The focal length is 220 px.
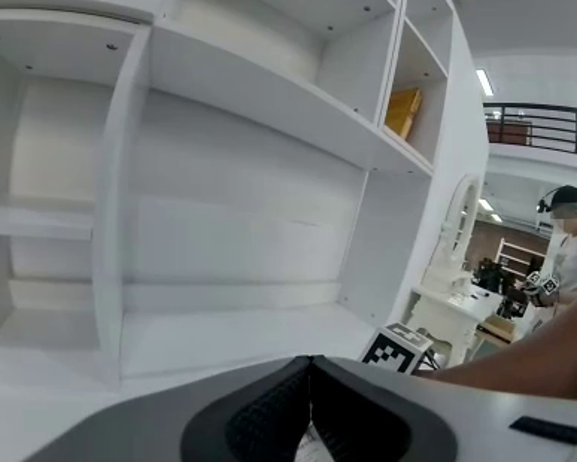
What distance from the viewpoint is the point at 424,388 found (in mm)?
60

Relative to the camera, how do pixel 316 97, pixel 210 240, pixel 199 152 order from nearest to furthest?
pixel 316 97 → pixel 199 152 → pixel 210 240

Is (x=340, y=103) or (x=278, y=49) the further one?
(x=278, y=49)

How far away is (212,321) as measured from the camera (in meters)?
0.522

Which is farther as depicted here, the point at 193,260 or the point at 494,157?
the point at 494,157

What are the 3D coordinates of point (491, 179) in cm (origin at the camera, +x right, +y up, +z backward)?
(353.8, 97.4, -306.9)

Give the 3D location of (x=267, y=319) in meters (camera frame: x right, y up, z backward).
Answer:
(-0.060, -0.246, -0.598)

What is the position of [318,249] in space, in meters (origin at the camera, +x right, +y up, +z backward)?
(0.099, -0.062, -0.743)

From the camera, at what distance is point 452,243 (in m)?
1.362

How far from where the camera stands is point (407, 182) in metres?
0.644

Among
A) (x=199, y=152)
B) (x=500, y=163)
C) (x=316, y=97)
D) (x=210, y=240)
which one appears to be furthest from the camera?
(x=500, y=163)

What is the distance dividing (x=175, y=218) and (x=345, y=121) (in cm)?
42.1

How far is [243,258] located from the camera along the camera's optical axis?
611mm

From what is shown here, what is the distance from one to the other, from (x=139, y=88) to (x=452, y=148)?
1524 mm

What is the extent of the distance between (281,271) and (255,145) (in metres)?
0.372

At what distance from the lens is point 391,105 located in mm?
646

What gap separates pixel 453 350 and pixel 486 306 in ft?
1.311

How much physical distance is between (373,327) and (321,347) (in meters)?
0.267

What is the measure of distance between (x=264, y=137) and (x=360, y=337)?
0.622 m

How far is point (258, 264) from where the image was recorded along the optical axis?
63.8cm

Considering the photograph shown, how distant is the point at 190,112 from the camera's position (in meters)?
0.459

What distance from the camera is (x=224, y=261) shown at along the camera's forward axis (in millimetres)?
582

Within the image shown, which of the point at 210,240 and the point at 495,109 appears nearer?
the point at 210,240
